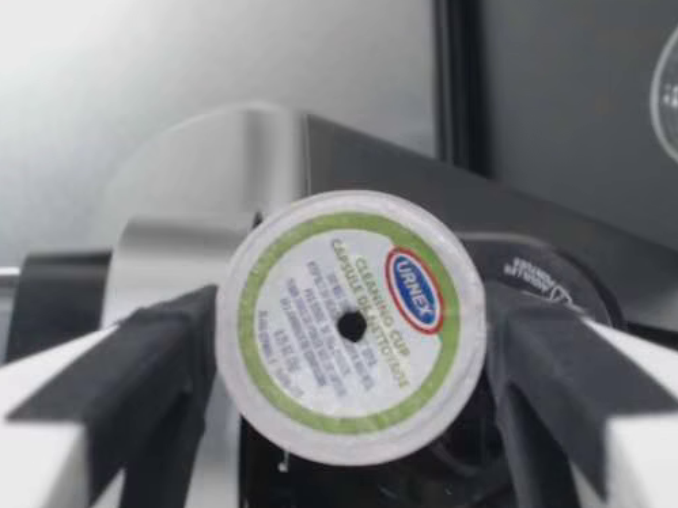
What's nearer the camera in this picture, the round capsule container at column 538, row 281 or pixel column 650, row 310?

round capsule container at column 538, row 281

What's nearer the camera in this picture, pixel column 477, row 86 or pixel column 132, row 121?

pixel column 132, row 121

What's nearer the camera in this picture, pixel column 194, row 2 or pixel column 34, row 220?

pixel column 34, row 220

